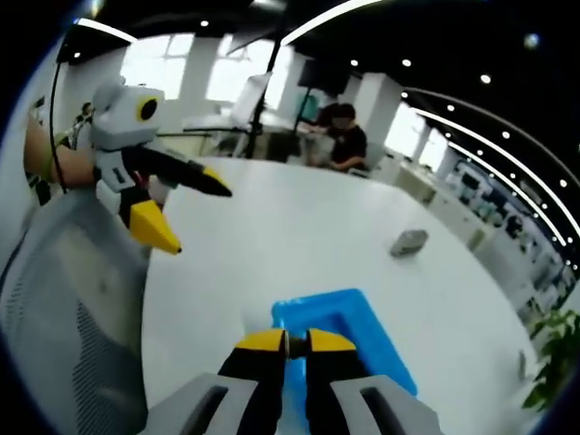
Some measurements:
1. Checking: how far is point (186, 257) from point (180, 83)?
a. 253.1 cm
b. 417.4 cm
b
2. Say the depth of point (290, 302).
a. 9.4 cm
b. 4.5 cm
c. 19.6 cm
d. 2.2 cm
c
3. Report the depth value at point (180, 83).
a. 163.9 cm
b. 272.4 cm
b
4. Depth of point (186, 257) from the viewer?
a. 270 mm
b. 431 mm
a
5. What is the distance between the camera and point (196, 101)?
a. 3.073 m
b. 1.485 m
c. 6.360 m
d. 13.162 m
a
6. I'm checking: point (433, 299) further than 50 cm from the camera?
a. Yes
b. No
b
